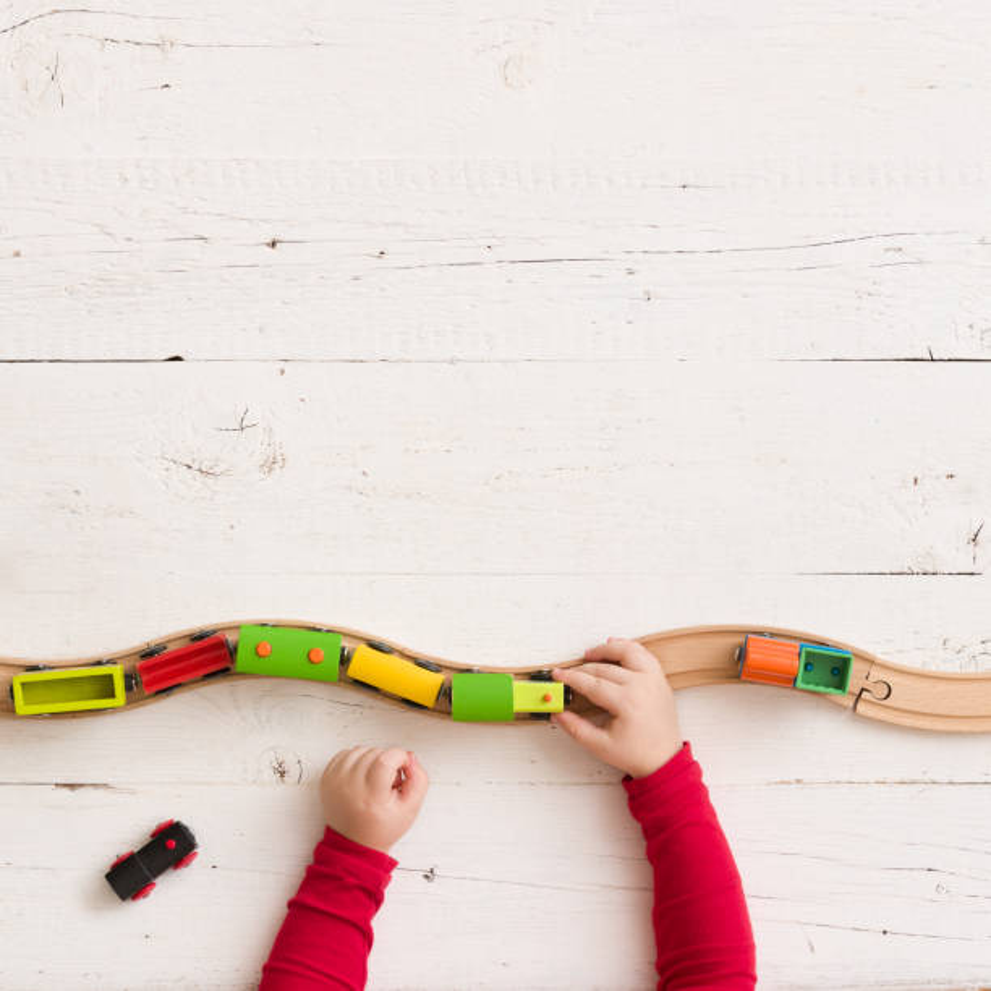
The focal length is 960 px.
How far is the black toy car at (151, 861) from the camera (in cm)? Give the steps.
Endpoints: (111, 891), (193, 832)
Actual size ≈ 7.9 cm
Size in pixels = √((193 − 111)² + (891 − 832)²) = 101 px
Distance from the camera = focal length × actual size / size in pixels = 960 × 7.9 / 101 = 75.1 cm
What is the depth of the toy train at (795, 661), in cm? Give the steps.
Endpoints: (737, 654), (851, 674)
Actual size ≈ 8.8 cm
Size in pixels = √((851 − 737)² + (674 − 654)²) = 116 px
Distance from the camera = focal length × actual size / size in pixels = 960 × 8.8 / 116 = 72.8 cm
